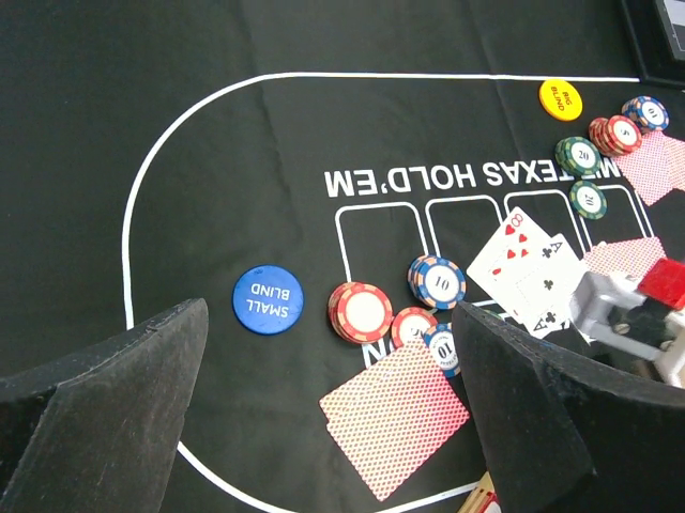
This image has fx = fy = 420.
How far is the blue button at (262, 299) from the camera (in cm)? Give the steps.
Actual span ≈ 4.9 cm
Endpoints: (232, 299), (303, 299)
Span in the image = 303 - 232 = 71 px
Distance = focal length * actual span / span in the image = 420 * 4.9 / 71 = 29.0 cm
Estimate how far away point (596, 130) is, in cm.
41.2
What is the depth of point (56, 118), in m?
0.295
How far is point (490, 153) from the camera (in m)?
0.384
